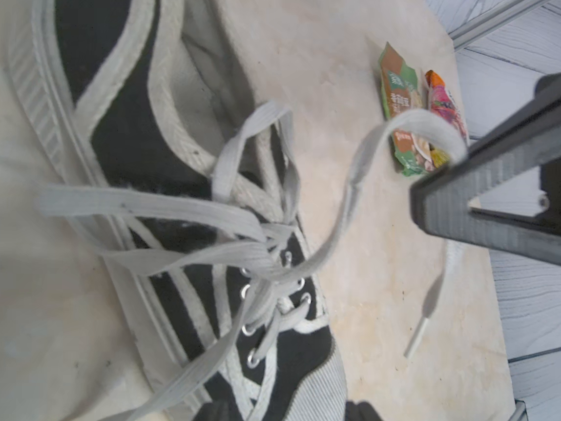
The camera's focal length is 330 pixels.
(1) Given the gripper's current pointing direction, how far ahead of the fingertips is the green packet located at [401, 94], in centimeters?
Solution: approximately 36.3 centimeters
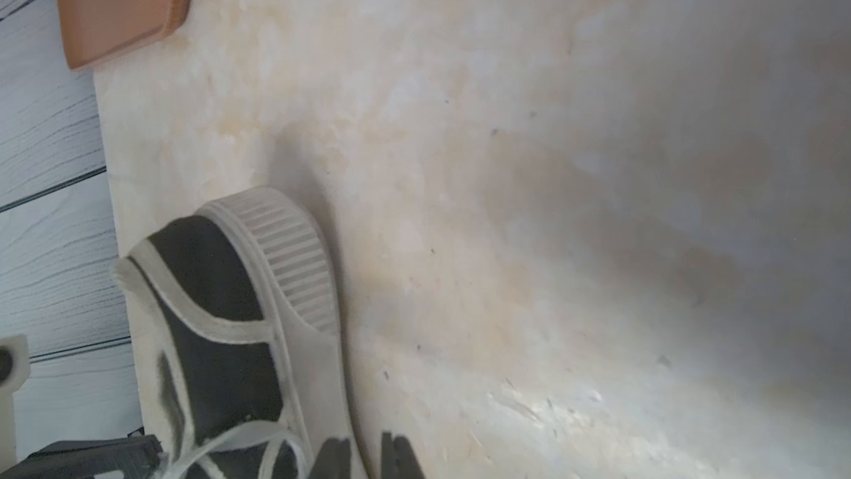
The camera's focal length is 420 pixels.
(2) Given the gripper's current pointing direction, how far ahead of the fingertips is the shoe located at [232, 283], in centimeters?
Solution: approximately 6.8 centimeters
